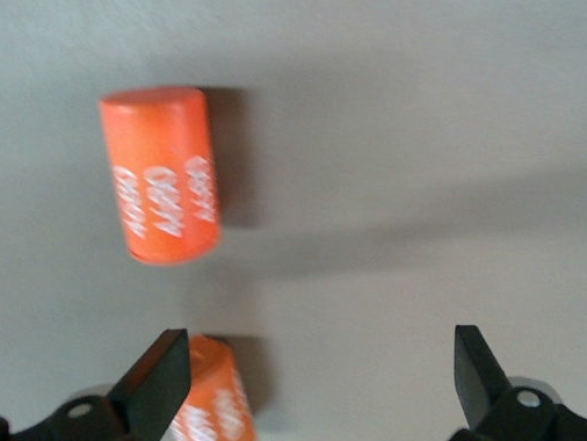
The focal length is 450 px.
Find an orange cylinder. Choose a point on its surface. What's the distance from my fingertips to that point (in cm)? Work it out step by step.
Where the fingertips would meet: pixel (324, 337), depth ≈ 16.4 cm
Orange cylinder: pixel (157, 130), depth ≈ 20.3 cm
Forward = object depth - fingertip depth = 20.3 - 16.4 = 3.9 cm
Right of the fingertips ≈ -7.8 cm
Down from the fingertips ≈ -7.9 cm
Straight-line distance = √(forward² + right² + down²) = √(3.9² + (-7.8)² + (-7.9)²) = 11.8 cm
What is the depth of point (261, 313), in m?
0.279
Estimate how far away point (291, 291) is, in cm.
27.1
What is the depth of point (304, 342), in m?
0.283
